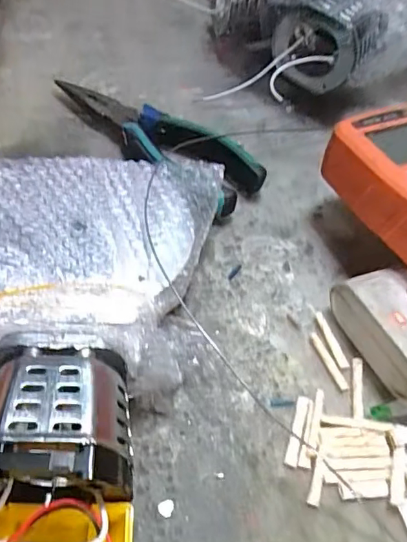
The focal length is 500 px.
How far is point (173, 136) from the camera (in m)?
0.306
